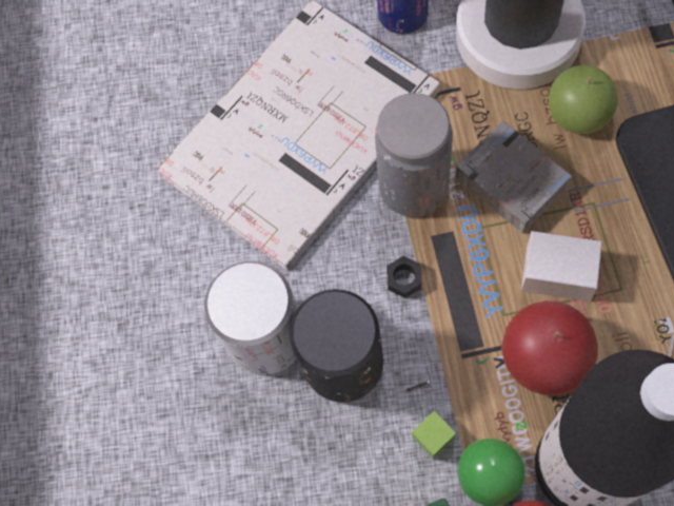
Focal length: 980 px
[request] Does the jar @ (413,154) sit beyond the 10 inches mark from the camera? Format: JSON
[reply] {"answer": true}
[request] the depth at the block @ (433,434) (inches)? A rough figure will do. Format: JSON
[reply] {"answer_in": 33}
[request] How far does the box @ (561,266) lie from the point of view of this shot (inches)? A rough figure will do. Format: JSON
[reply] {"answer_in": 34}
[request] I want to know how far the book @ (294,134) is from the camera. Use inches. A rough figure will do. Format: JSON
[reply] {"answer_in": 38}
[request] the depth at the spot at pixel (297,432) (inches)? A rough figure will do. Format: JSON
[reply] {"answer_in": 34}
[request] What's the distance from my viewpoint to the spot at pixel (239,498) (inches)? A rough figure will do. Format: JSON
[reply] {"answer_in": 34}
